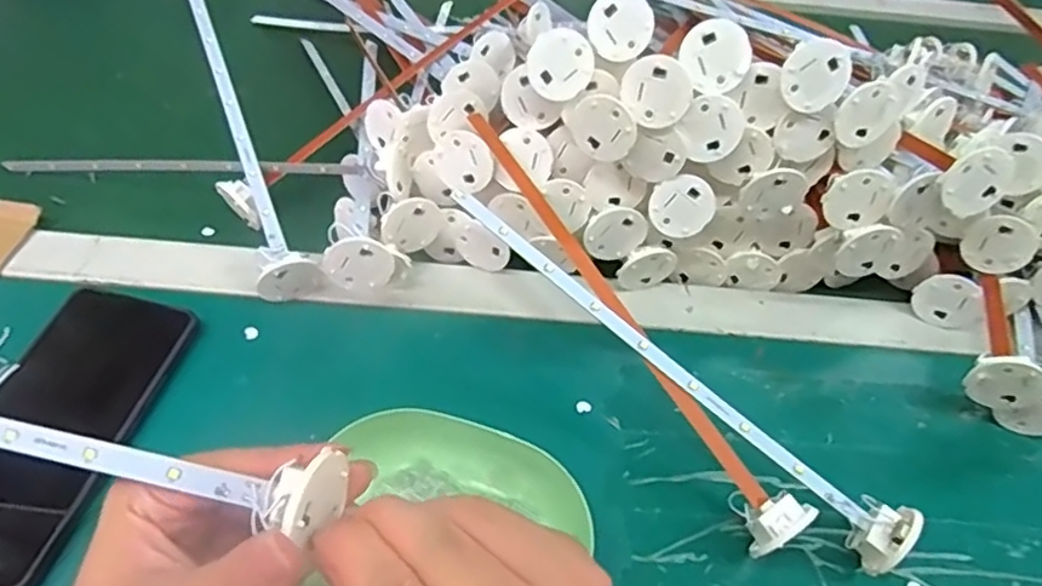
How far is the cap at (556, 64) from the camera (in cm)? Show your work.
Opposite edges: (559, 27), (559, 102)
Real span ≈ 4.3 cm
Apparent span = 102 − 27 = 75 px
Focal length ≈ 710 px
Depth = focal length × real span / apparent span = 710 × 4.3 / 75 = 40.7 cm
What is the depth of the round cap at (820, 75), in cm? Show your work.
Opposite edges: (815, 36), (815, 113)
Real span ≈ 4.2 cm
Apparent span = 113 − 36 = 77 px
Depth = focal length × real span / apparent span = 710 × 4.2 / 77 = 38.7 cm
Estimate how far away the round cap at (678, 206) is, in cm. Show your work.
Opposite edges: (648, 206), (717, 206)
Real span ≈ 4.2 cm
Apparent span = 717 − 648 = 69 px
Depth = focal length × real span / apparent span = 710 × 4.2 / 69 = 43.2 cm
